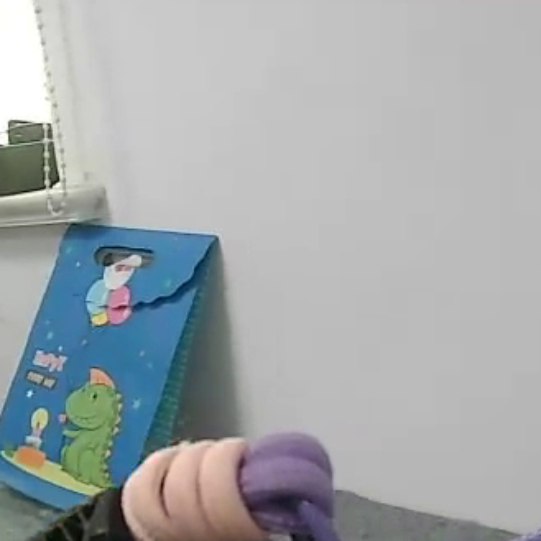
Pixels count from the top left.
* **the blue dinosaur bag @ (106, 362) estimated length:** 26.2 centimetres
